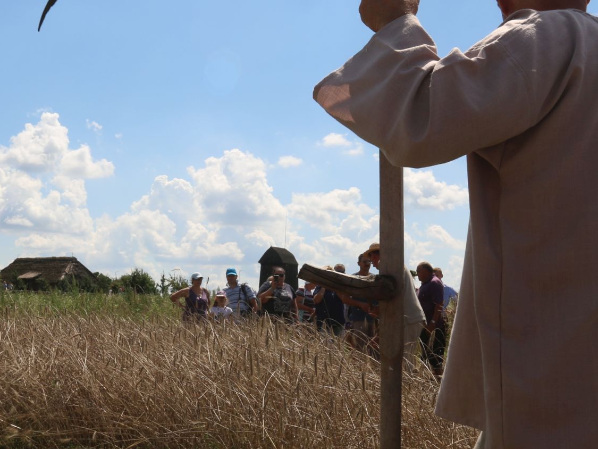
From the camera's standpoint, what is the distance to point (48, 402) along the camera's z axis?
18.6ft

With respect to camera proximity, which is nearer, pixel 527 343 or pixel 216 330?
pixel 527 343

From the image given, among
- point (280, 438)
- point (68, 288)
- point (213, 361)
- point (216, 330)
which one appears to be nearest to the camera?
point (280, 438)

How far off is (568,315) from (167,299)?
32.7ft

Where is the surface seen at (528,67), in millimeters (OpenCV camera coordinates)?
(411, -286, 1495)

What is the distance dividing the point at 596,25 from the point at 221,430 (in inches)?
136

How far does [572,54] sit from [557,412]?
0.66 meters

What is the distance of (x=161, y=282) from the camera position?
1264 cm

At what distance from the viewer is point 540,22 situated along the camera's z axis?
1563 mm

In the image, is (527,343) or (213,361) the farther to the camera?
(213,361)

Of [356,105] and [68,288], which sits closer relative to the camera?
[356,105]

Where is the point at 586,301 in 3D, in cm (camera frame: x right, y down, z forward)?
(50, 14, 148)

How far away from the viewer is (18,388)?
232 inches

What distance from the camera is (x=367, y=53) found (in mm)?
1693

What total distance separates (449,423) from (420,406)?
155 millimetres

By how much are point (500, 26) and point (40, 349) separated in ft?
18.8

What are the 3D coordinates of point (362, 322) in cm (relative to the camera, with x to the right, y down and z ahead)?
(59, 93, 763)

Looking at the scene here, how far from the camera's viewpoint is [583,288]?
1.48 meters

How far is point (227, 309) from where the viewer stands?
813 cm

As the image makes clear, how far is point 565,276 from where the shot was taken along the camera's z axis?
1491mm

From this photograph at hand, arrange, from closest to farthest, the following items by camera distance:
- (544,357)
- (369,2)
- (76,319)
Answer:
1. (544,357)
2. (369,2)
3. (76,319)

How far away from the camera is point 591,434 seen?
4.81 feet

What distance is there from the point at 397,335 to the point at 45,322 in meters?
6.77
